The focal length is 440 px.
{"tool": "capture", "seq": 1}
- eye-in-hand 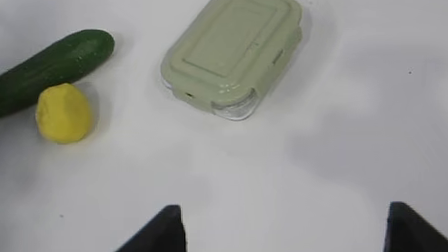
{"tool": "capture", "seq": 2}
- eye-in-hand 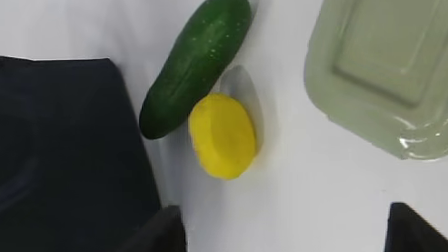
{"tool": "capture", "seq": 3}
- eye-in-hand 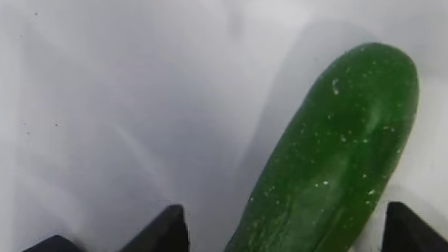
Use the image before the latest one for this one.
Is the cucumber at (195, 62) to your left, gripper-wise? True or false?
True.

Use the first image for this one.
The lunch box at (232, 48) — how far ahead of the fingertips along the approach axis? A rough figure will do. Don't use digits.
Thirty-two centimetres.

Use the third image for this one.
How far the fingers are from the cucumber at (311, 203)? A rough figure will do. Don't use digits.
Three centimetres.

